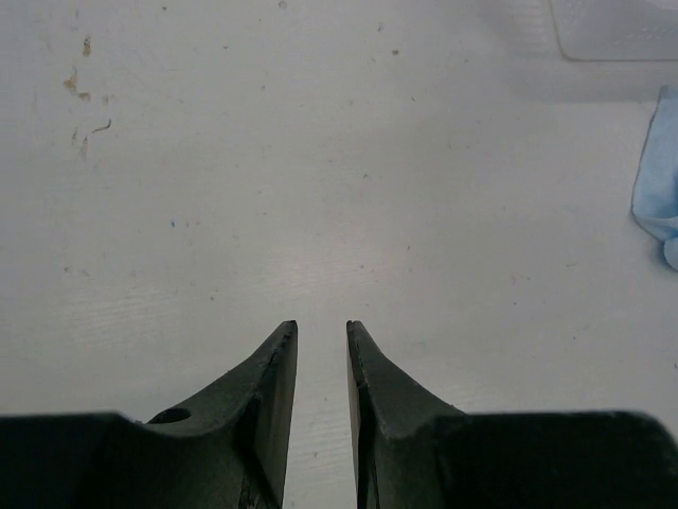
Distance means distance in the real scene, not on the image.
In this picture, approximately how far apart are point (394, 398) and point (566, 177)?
1.275ft

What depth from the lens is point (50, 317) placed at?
0.281 m

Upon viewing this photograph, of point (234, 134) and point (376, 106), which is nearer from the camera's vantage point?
point (234, 134)

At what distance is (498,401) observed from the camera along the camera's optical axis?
0.343 m

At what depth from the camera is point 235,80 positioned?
338mm

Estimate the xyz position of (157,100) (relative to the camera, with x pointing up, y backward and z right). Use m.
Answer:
(0.124, -0.321, -0.148)

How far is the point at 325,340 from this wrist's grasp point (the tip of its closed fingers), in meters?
0.176

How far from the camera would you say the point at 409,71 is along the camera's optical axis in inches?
14.78

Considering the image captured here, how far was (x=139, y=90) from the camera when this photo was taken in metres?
0.319

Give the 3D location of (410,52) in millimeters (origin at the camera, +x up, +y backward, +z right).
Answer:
(190, -379, 60)

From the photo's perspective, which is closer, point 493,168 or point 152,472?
point 152,472

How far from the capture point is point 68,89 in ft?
1.010

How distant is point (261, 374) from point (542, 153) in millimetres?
386

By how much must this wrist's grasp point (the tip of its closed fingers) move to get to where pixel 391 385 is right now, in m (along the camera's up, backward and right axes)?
(-0.003, 0.060, 0.018)

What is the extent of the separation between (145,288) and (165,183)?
0.080m

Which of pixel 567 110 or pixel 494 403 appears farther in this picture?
pixel 567 110

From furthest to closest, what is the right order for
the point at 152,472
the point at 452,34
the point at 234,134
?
the point at 452,34
the point at 234,134
the point at 152,472

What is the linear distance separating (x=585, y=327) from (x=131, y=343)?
0.379m

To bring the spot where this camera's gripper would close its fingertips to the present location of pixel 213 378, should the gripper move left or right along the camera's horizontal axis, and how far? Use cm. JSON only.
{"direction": "left", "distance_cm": 8.8}

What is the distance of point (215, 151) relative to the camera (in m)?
0.325

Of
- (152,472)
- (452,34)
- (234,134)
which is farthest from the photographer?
(452,34)

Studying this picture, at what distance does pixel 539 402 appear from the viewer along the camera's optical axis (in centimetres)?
35.1

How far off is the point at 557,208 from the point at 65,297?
0.415 meters

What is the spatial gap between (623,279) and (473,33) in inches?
10.94

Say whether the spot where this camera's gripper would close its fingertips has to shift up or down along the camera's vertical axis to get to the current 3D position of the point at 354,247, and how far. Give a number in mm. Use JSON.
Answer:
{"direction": "up", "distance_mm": 33}

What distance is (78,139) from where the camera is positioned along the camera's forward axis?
0.996ft

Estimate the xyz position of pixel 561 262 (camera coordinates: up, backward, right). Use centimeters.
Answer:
(-0.4, -37.9, 19.9)
